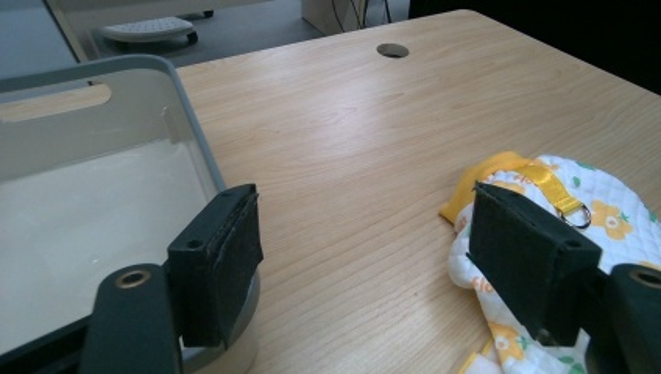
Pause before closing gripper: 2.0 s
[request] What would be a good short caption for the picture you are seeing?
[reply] An open gripper hovers over a wooden table between a plastic bin and a floral quilted fabric item.
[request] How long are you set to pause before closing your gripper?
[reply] I am set to pause for 2.0 s before closing my gripper.
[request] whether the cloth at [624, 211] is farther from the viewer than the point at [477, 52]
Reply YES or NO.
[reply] NO
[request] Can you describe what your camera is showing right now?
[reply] I see a light wood-grain table with a pale plastic bin on the left and a quilted white fabric item with a floral print and yellow trim on the right. Two dark gripper fingers reach in from the lower left and lower right. Behind the table there is a grey floor with some cables.
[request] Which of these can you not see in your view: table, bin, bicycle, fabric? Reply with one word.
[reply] Bicycle
